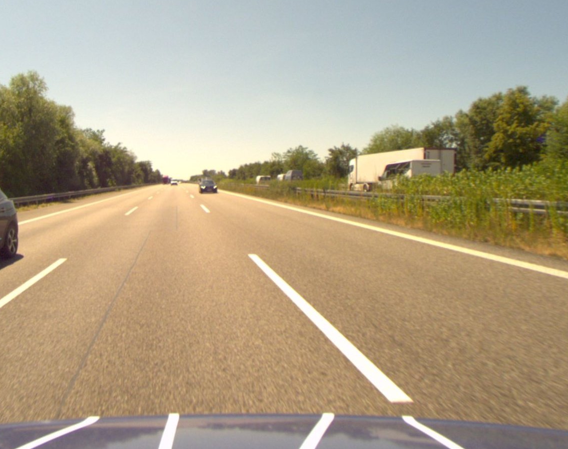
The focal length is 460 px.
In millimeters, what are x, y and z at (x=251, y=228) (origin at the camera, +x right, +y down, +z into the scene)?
(-1196, 122, 14600)

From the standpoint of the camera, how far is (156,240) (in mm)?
11919

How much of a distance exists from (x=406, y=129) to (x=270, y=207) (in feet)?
165

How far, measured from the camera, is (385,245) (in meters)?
11.2

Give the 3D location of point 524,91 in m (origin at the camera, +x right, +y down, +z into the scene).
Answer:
(22.33, -13.21, 50.76)

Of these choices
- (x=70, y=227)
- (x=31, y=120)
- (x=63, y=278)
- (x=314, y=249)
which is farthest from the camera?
(x=31, y=120)

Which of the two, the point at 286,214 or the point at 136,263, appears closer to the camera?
the point at 136,263

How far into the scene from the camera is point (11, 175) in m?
30.0

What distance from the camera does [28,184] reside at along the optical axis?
114 feet

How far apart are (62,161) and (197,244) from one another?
4145cm

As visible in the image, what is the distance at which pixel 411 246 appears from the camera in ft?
36.0

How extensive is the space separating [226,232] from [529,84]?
46.6m

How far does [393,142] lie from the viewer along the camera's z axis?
65.6 m

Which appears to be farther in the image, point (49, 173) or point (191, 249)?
point (49, 173)

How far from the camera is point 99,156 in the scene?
68143mm

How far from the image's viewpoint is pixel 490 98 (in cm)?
5173

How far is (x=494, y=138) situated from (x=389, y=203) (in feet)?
119

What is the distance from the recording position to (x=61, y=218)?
61.3 feet

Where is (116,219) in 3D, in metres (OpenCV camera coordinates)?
(-7.14, -0.17, 18.13)

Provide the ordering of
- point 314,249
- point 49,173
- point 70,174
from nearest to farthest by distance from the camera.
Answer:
1. point 314,249
2. point 49,173
3. point 70,174

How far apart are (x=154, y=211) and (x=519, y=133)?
122ft

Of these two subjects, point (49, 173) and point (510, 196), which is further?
point (49, 173)

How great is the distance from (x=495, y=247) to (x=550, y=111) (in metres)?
42.3
